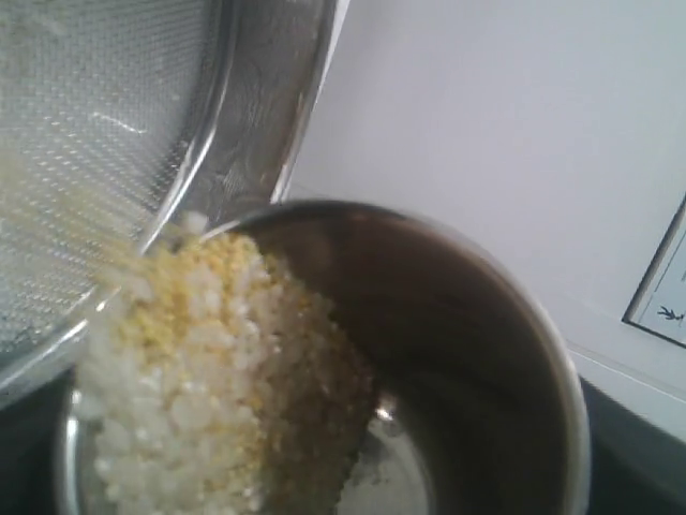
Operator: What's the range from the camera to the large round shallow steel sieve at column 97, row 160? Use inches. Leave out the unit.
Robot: 7.5
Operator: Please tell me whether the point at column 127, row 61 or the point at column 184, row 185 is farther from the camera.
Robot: point at column 184, row 185
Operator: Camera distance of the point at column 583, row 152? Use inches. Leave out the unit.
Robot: 29.6
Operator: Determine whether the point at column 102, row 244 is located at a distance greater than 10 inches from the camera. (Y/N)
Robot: N
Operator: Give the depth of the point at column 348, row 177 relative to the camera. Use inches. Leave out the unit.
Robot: 33.5
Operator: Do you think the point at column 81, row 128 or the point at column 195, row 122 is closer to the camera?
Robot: point at column 81, row 128
